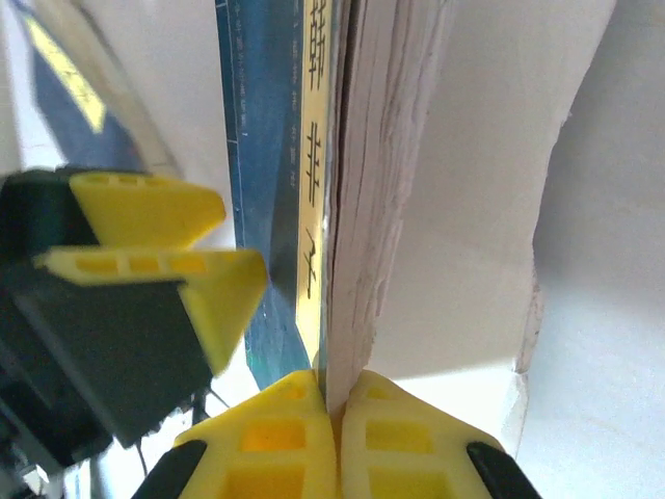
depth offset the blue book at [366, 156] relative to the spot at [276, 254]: -0.058 metres
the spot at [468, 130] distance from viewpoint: 0.152 metres
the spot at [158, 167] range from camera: 0.273 metres
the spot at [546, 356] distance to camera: 0.155 metres
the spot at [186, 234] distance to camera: 0.192 metres
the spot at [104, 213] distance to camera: 0.173 metres
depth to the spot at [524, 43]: 0.134 metres
